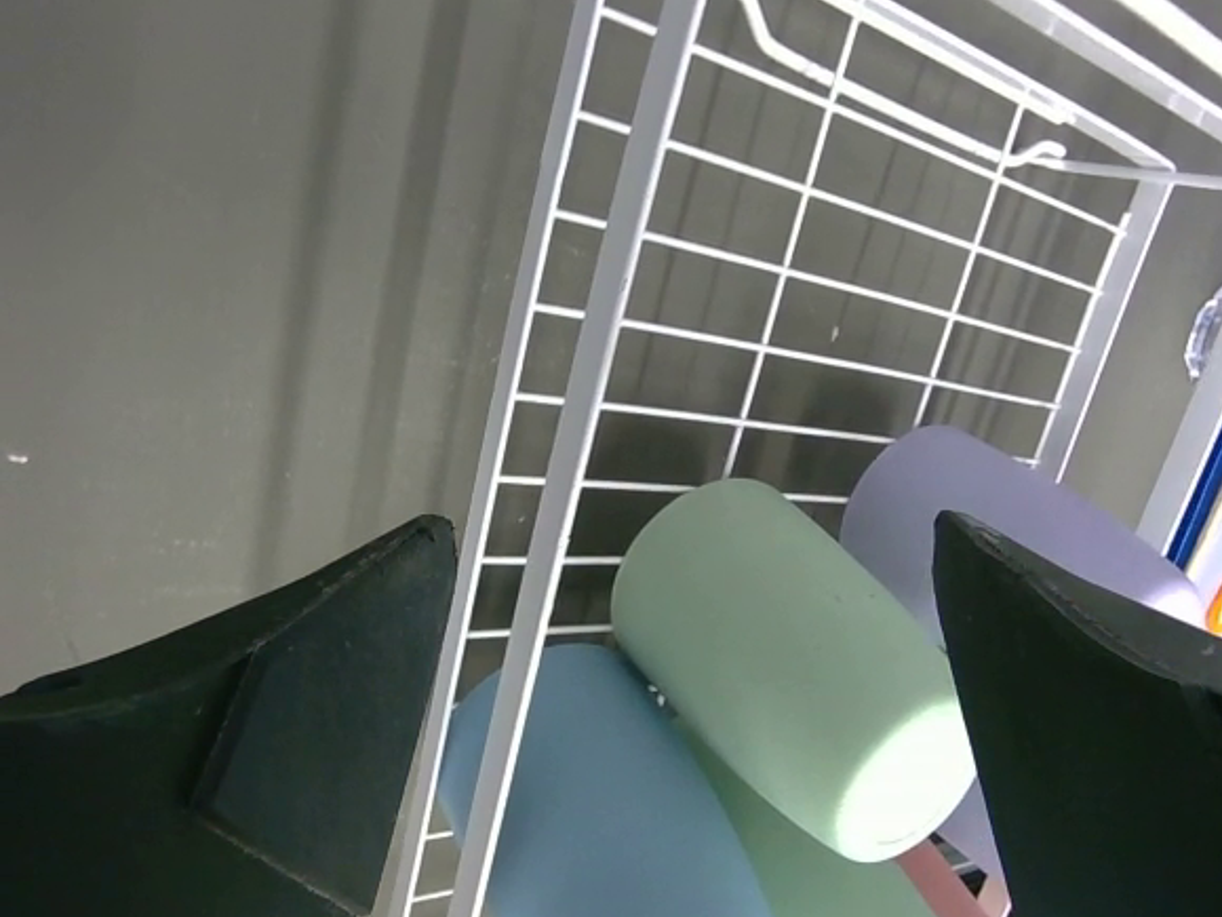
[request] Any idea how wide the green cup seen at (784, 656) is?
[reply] Around 6.7 cm across.
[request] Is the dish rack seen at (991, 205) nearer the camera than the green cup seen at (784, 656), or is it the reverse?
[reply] That's the green cup.
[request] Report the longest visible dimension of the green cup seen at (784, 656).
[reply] 11.9 cm or so.
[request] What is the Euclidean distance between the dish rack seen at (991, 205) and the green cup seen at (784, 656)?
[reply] About 24.2 cm apart.
